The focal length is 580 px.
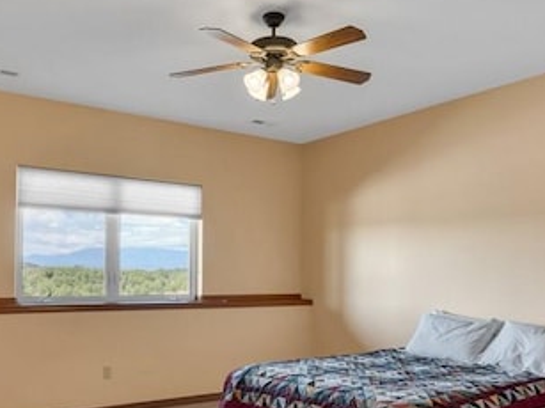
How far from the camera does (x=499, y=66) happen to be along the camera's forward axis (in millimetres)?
4413

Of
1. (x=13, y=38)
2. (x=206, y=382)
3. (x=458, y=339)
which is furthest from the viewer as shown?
(x=206, y=382)

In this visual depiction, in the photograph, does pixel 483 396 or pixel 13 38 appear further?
pixel 13 38

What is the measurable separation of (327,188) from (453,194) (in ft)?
5.28

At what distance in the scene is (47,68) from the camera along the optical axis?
4.36 m

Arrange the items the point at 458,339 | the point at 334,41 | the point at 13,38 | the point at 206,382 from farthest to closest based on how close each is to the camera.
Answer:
the point at 206,382, the point at 458,339, the point at 13,38, the point at 334,41

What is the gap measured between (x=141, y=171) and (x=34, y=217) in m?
1.08

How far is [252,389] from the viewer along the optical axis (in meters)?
3.73

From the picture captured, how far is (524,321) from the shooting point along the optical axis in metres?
4.50

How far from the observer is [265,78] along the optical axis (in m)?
3.42

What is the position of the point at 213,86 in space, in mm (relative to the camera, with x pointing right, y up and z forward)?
(-475, 925, 4767)

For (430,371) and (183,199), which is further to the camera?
(183,199)

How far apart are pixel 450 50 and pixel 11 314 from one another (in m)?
3.87

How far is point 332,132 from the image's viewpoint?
248 inches

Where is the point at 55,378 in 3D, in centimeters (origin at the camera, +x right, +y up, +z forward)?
(-185, -149, 476)

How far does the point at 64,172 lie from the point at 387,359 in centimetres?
316

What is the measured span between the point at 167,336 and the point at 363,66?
117 inches

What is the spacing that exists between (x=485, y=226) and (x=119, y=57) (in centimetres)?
314

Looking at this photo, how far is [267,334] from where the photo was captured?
6.17 metres

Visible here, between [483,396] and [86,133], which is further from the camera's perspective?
[86,133]

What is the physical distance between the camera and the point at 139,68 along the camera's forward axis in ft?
14.4

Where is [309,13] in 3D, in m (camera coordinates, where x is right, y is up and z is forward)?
(0.21, 1.09, 3.53)

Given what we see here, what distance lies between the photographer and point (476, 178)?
4.98m
